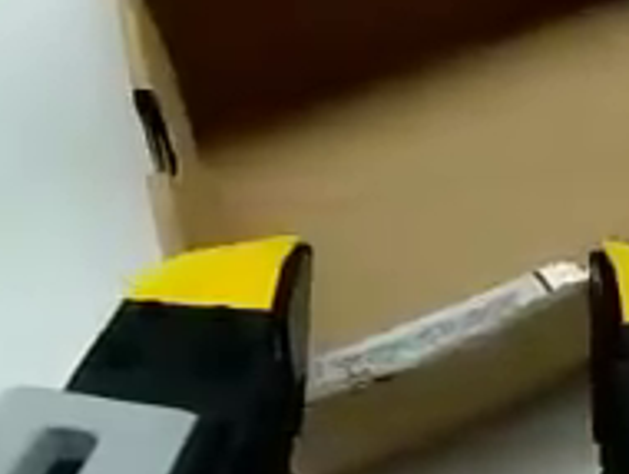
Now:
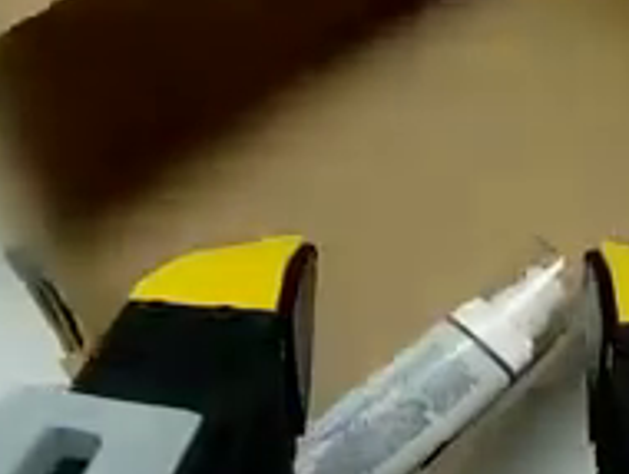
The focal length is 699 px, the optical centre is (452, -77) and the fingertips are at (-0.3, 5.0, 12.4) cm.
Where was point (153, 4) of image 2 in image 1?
out of view
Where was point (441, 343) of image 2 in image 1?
[517, 295]
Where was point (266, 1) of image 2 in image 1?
out of view
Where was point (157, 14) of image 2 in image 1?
out of view
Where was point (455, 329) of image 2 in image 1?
[537, 284]
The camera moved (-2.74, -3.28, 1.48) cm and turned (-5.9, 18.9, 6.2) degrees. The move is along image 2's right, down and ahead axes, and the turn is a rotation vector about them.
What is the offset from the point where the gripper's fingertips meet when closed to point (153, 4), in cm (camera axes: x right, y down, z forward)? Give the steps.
In image 1: out of view, so can't triangulate
Depth ≈ 20.6 cm
Right of the camera ≈ -9.5 cm
Down from the camera ≈ 2.6 cm
From the fingertips = (right, down, depth) - fingertips = (-9.5, 2.6, 20.6) - (-0.3, 5.0, 12.4) = (-9.2, -2.4, 8.2) cm
If I closed now, would that point be between the fingertips? no
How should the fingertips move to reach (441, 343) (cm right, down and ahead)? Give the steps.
In image 1: (517, 295)
Lens distortion: too large to triangulate
Depth ≈ 17.4 cm
Right of the camera ≈ -0.3 cm
Down from the camera ≈ 12.0 cm
From the fingertips = (right, down, depth) - fingertips = (-0.3, 12.0, 17.4) - (-0.3, 5.0, 12.4) = (0.0, 7.0, 5.0) cm
If I closed now, would that point be between the fingertips? no
